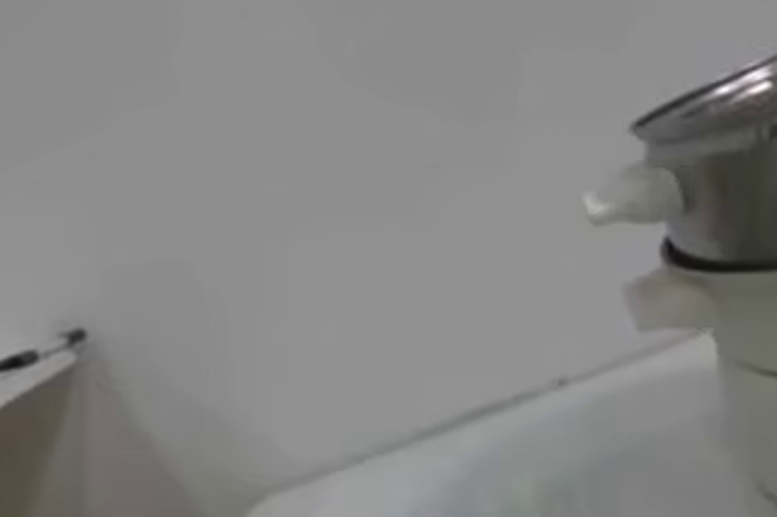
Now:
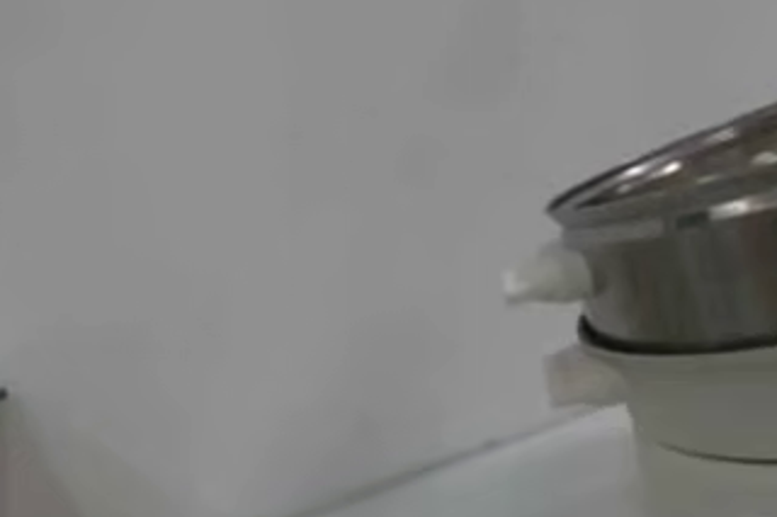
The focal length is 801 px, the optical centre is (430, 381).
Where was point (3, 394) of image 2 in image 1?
[82, 335]
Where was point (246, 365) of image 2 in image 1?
[316, 302]
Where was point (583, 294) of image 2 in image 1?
[670, 213]
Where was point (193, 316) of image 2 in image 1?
[263, 254]
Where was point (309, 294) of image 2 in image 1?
[378, 230]
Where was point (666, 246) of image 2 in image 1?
[760, 156]
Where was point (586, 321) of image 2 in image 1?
[670, 243]
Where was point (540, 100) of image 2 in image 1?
[615, 22]
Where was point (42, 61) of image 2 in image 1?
out of view
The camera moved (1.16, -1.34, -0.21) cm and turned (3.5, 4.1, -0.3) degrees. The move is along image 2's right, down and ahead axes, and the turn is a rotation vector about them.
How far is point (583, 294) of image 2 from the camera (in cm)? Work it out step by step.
In image 1: (670, 213)
Lens distortion: small
Corrected for the turn = (670, 213) rotated by (-3.5, -4.1, 0.3) degrees = (607, 267)
Parallax in y = 267 - 294 = -27 px
Pixels from centre = 267 - 381 = -114 px
Depth = (focal length × move down - pixels from centre × move ahead) / parallax = (801 × (-1.34) - (-114) × (-0.21)) / (-27) = (-1073.34 - 23.94) / (-27) = -1097.28 / (-27) = 40.6 cm
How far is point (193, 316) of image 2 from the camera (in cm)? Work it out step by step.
In image 1: (263, 254)
Lens distortion: small
Corrected for the turn = (263, 254) rotated by (-3.5, -4.1, 0.3) degrees = (204, 301)
Parallax in y = 301 - 316 = -15 px
Pixels from centre = 301 - 381 = -80 px
Depth = (focal length × move down - pixels from centre × move ahead) / parallax = (801 × (-1.34) - (-80) × (-0.21)) / (-15) = (-1073.34 - 16.8) / (-15) = -1090.14 / (-15) = 72.7 cm
